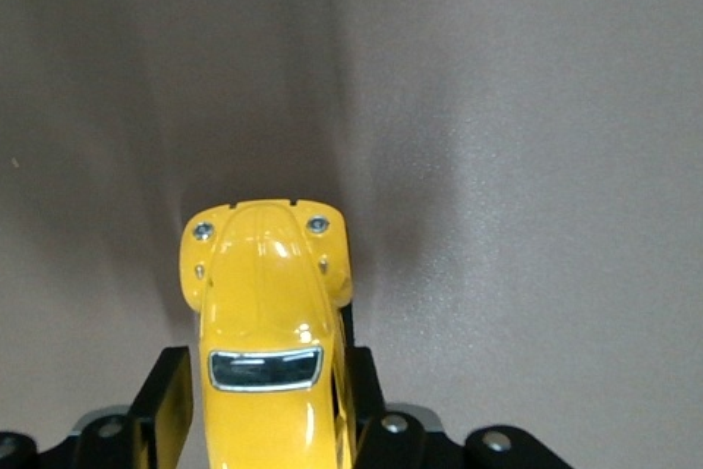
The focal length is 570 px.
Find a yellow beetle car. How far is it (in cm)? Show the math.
Pixel: (265, 362)
Opposite edges: (201, 359), (343, 356)
Apparent span = √((343 - 201)² + (359 - 356)²) = 142 px
True span ≈ 3.5 cm
Distance from the camera = focal length · true span / apparent span = 570 · 3.5 / 142 = 14.0 cm
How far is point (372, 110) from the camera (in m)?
0.155
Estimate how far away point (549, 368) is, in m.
0.168
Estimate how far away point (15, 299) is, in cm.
17.4
